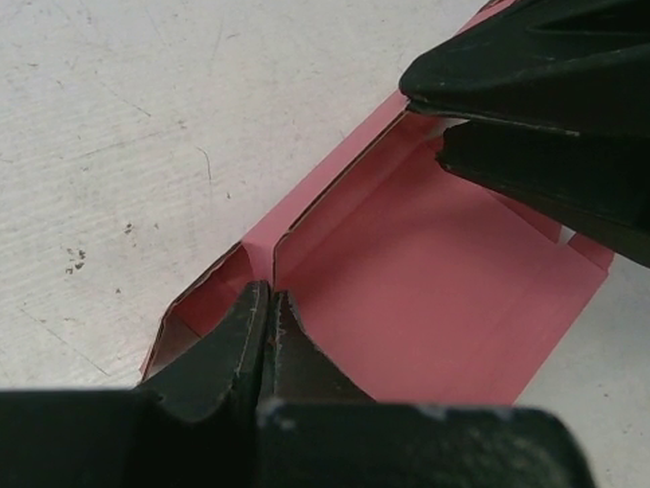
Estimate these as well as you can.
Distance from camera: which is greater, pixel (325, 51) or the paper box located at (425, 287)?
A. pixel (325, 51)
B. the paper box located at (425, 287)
A.
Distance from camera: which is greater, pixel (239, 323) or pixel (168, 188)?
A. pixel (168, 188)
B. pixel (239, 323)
A.
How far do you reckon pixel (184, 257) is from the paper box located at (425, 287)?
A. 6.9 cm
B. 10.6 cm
B.
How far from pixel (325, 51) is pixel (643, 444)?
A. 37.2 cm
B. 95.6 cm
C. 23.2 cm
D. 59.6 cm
C.
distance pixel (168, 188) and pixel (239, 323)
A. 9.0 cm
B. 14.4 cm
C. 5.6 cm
B.
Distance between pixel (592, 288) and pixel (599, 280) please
0.5 cm
